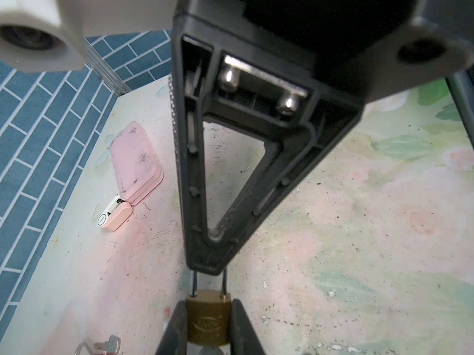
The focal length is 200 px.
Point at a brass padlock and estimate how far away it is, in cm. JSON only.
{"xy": [208, 303], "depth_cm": 8.7}
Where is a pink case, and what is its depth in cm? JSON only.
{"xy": [138, 169], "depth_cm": 37.6}
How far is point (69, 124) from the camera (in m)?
0.570
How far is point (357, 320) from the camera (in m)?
0.175
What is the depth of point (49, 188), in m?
0.522
